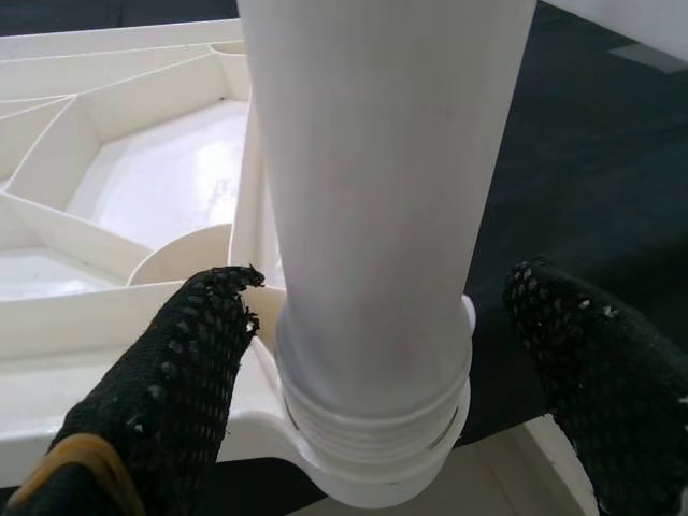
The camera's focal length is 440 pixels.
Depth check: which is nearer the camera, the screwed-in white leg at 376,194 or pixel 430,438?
The screwed-in white leg at 376,194 is closer.

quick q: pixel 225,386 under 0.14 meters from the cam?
yes

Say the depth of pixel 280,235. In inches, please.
Looks like 3.0 inches.

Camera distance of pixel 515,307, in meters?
Looks like 0.095 meters.

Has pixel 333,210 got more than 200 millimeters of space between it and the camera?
no

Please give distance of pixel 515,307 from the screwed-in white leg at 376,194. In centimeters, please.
The distance is about 5.3 centimeters.

